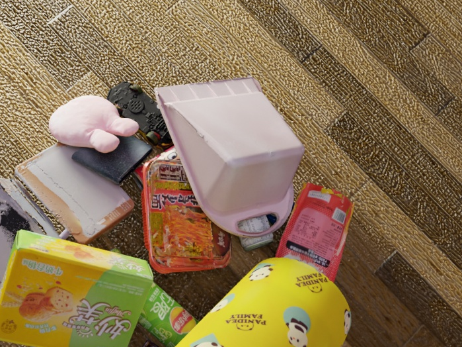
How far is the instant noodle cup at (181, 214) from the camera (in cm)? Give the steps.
Opposite edges: (173, 153), (173, 272)
Real size: about 20.1 cm
Apparent size = 272 - 153 = 119 px
Focal length: about 610 px
Depth = focal length * real size / apparent size = 610 * 20.1 / 119 = 103.0 cm
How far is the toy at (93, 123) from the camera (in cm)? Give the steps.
Opposite edges: (52, 114), (136, 132)
Real size: about 14.8 cm
Apparent size = sqrt((136 - 52)^2 + (132 - 114)^2) = 86 px
Depth = focal length * real size / apparent size = 610 * 14.8 / 86 = 105.0 cm
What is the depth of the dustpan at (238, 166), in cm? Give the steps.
Opposite edges: (213, 81), (273, 232)
Real size: about 28.0 cm
Apparent size = sqrt((273 - 213)^2 + (232 - 81)^2) = 162 px
Depth = focal length * real size / apparent size = 610 * 28.0 / 162 = 105.4 cm
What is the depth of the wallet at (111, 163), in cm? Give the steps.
Opposite edges: (73, 152), (151, 152)
Real size: about 13.6 cm
Apparent size = 151 - 73 = 78 px
Depth = focal length * real size / apparent size = 610 * 13.6 / 78 = 106.4 cm
